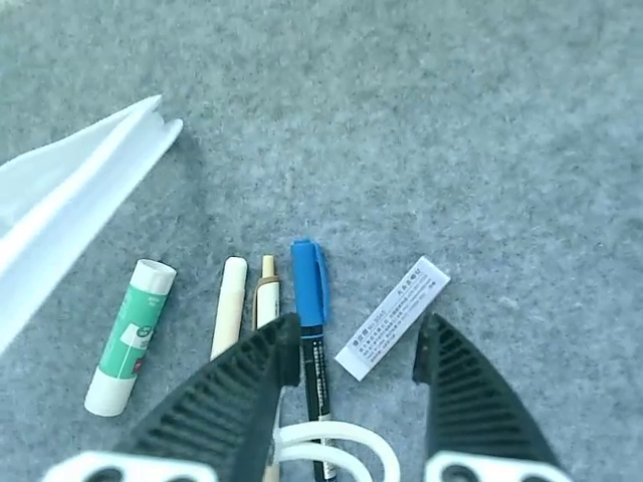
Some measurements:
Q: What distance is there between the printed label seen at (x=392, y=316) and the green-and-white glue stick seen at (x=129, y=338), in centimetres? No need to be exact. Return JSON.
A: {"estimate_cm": 13}
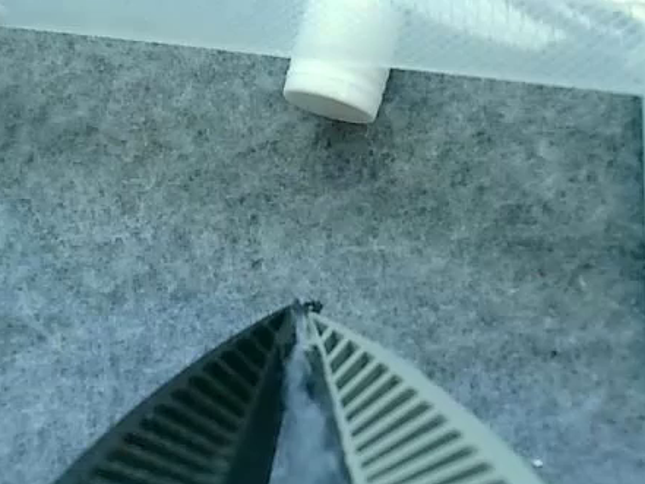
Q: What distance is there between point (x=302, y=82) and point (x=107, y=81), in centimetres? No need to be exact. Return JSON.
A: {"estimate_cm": 6}
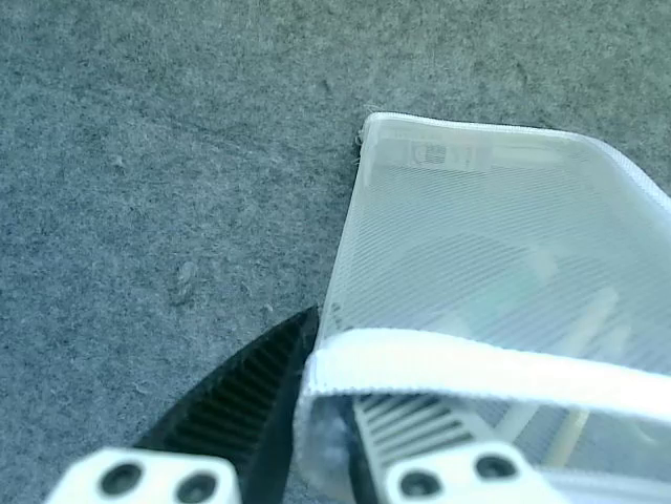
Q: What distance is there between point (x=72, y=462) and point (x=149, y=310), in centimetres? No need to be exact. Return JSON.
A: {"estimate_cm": 10}
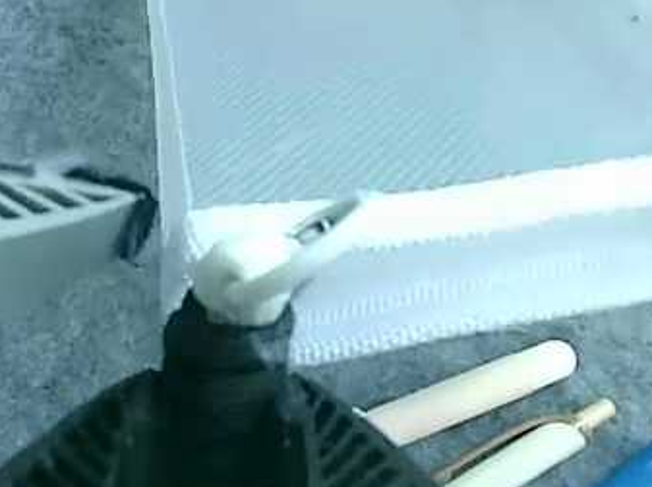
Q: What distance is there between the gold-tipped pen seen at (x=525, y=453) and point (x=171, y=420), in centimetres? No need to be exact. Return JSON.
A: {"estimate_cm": 14}
